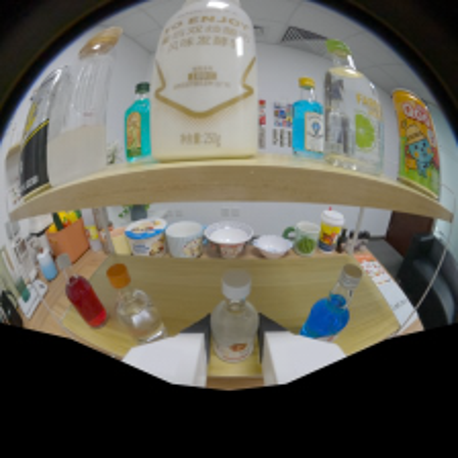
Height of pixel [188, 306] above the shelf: 0 mm
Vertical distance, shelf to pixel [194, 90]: 198 mm
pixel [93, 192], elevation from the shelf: 164 mm
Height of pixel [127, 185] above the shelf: 165 mm
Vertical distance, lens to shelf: 173 mm
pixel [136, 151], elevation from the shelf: 181 mm
